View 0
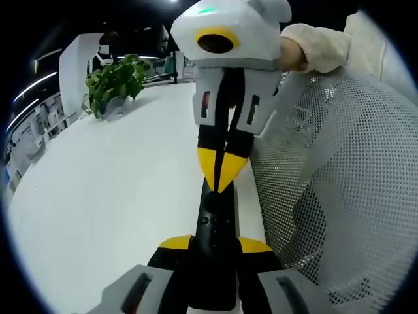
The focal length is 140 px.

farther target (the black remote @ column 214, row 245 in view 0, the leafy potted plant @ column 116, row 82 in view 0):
the leafy potted plant
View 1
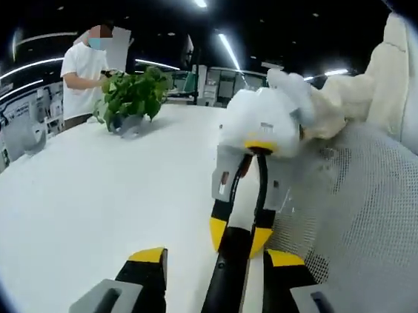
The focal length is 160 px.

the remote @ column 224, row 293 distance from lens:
0.121 m
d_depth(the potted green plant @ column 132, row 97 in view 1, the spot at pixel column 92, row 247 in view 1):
0.418 m
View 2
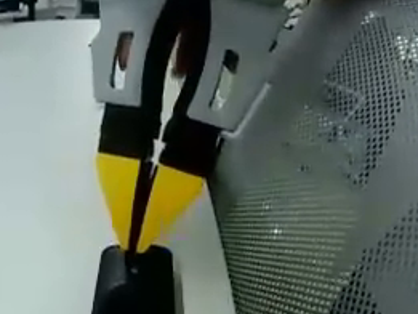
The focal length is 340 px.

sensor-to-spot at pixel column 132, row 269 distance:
0.145 m
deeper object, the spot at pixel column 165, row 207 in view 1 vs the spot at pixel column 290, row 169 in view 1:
the spot at pixel column 165, row 207 in view 1
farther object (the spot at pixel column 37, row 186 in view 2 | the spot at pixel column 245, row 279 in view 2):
the spot at pixel column 37, row 186 in view 2
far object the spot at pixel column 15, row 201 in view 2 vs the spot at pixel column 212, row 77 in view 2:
the spot at pixel column 15, row 201 in view 2
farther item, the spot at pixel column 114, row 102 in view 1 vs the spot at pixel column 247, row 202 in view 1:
the spot at pixel column 114, row 102 in view 1
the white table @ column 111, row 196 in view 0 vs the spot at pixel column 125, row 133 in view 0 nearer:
the white table @ column 111, row 196 in view 0
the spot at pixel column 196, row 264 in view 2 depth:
0.181 m
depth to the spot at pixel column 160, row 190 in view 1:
0.300 m
